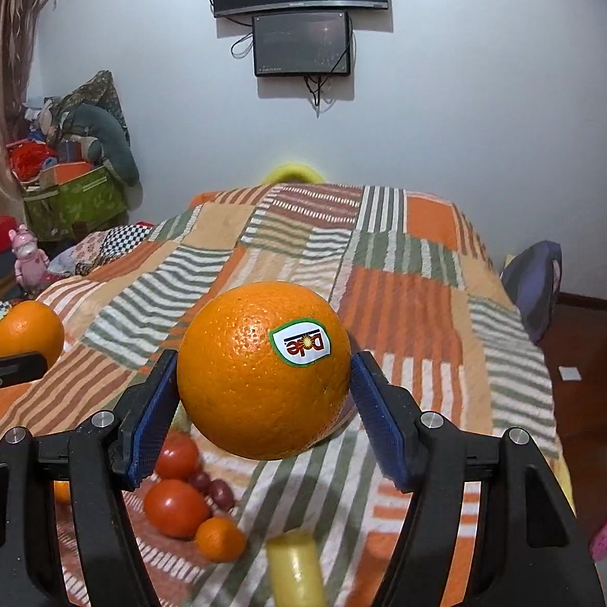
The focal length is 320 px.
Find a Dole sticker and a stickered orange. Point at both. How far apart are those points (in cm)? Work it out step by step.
Dole sticker: pixel (300, 341), depth ≈ 9.7 cm
Stickered orange: pixel (263, 364), depth ≈ 9.2 cm
Gap across the image ≈ 1.3 cm
Depth gap = 9.7 - 9.2 = 0.5 cm
Straight-line distance = √(gap across the image² + depth gap²) = √(1.3² + 0.5²) = 1.4 cm
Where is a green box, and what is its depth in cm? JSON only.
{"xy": [92, 199], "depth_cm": 143.0}
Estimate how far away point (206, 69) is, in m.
1.217
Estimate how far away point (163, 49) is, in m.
1.194
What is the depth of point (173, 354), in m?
0.111
